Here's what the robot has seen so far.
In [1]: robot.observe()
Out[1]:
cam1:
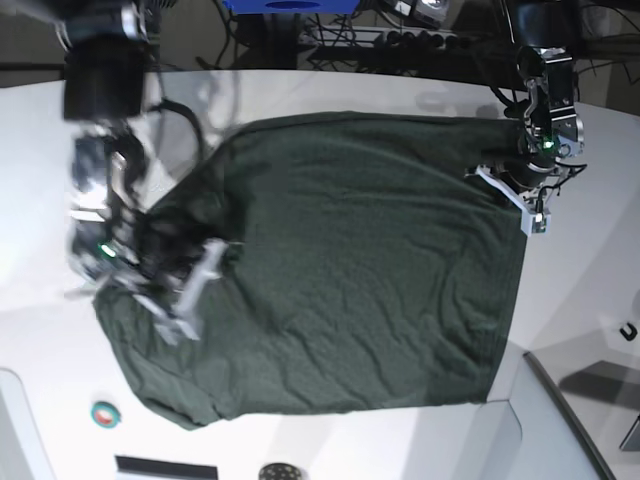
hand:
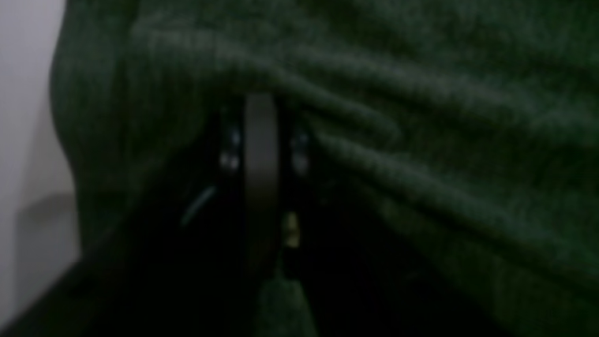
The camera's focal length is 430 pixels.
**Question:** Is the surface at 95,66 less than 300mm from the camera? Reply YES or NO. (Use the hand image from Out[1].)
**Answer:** YES

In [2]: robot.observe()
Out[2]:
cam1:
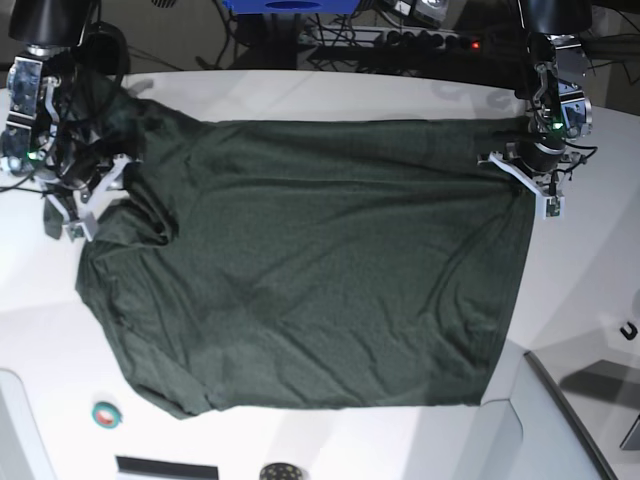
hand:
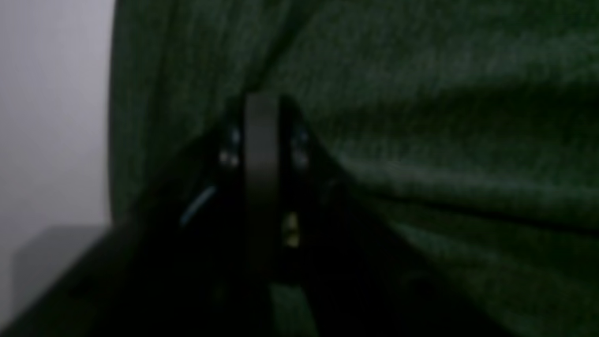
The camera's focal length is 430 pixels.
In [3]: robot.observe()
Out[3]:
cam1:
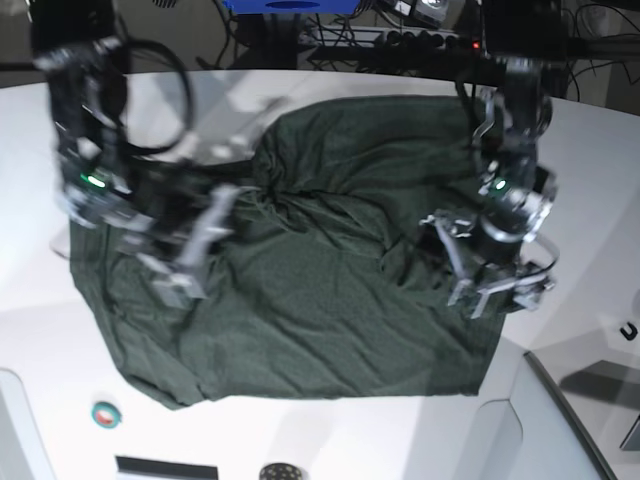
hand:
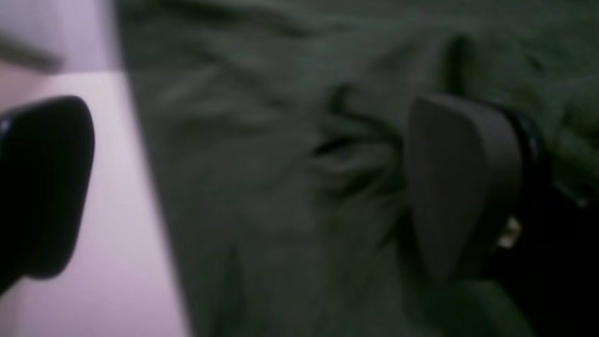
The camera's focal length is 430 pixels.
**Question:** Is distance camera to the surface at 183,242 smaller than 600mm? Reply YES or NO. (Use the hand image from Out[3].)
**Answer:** YES

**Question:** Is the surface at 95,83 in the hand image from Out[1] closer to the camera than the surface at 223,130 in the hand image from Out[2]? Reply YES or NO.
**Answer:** NO

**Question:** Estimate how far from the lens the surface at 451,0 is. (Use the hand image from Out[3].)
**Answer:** 205mm

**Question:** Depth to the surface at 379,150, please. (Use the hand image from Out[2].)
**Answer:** 151mm

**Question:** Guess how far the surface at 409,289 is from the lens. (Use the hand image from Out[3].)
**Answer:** 208mm

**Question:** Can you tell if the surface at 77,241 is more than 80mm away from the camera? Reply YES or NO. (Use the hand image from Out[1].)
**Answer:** YES

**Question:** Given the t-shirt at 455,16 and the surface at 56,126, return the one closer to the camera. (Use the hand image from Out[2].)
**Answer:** the surface at 56,126

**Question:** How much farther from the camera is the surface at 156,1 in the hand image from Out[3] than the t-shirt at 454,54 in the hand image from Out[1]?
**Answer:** 126mm

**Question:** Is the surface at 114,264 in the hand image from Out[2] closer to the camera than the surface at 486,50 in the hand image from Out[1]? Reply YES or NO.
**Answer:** YES

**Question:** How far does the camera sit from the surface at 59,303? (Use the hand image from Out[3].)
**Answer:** 305mm

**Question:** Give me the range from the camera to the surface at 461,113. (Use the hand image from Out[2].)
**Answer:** 149mm

